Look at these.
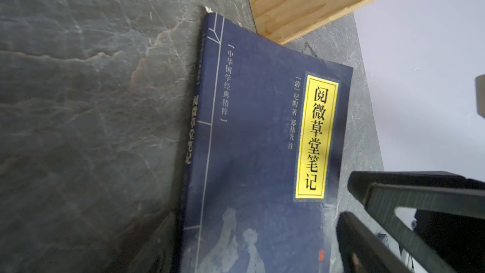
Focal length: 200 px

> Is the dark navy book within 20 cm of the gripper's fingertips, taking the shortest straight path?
Yes
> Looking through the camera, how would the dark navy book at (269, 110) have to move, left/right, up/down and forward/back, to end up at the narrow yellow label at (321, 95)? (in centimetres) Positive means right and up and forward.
(5, 1, 3)
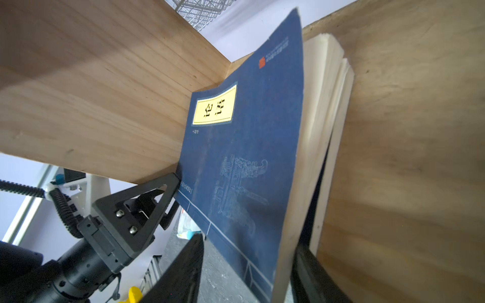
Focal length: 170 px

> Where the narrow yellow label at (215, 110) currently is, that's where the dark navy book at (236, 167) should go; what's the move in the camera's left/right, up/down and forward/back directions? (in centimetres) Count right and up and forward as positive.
(-2, 5, 5)
